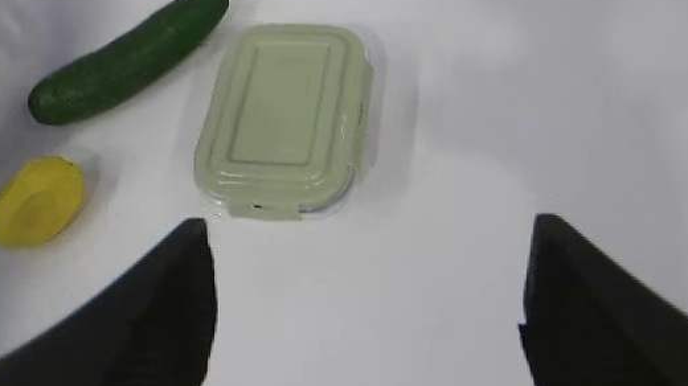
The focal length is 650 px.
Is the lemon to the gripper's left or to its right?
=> left
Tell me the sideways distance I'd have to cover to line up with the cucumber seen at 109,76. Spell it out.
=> eighteen centimetres left
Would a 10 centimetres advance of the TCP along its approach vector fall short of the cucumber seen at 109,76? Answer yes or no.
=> yes
